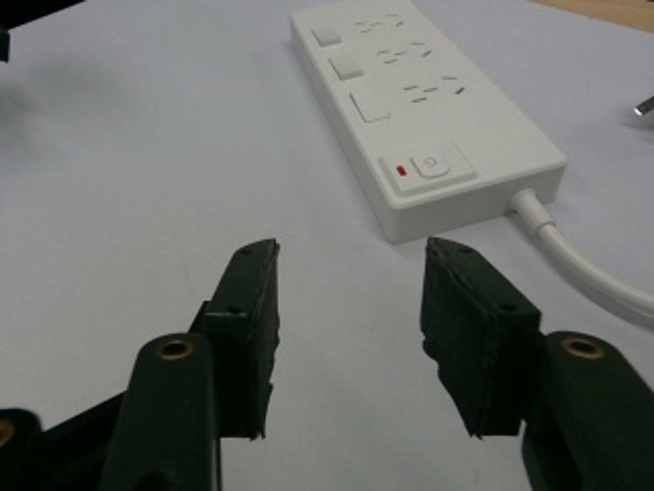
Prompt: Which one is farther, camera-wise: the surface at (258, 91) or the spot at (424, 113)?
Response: The surface at (258, 91) is more distant.

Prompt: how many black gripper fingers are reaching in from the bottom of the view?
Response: There are two gripper fingers.

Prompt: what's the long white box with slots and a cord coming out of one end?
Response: It's a power strip.

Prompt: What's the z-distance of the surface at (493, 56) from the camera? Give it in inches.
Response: Around 12.2 inches.

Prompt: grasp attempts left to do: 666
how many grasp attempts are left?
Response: There are 666 grasp attempts left.

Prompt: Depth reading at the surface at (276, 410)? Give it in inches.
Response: I'd estimate 6.6 inches.

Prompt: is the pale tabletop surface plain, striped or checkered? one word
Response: Plain.

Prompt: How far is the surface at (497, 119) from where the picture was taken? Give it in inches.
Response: Maybe 8.8 inches.

